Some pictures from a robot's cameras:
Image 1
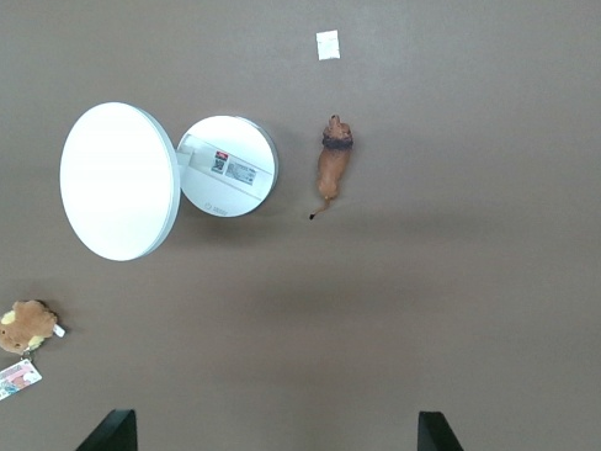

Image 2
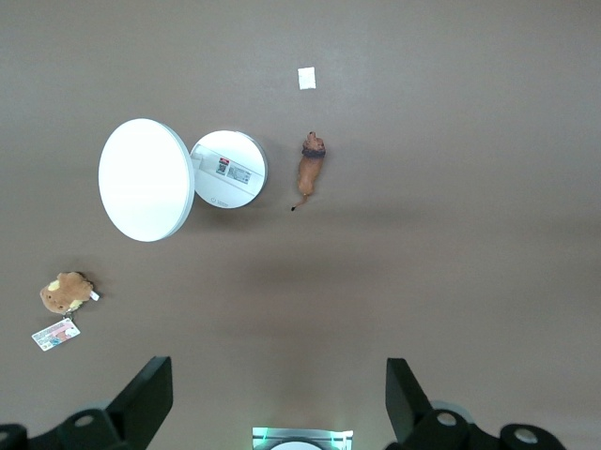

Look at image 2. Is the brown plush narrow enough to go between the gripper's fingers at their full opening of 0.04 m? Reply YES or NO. NO.
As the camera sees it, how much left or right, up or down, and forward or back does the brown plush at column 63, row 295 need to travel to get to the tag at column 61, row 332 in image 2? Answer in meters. 0.036 m left / 0.076 m down / 0.049 m forward.
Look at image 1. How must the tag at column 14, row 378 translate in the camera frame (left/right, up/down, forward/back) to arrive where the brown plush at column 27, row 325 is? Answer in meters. 0.049 m right / 0.085 m up / 0.049 m back.
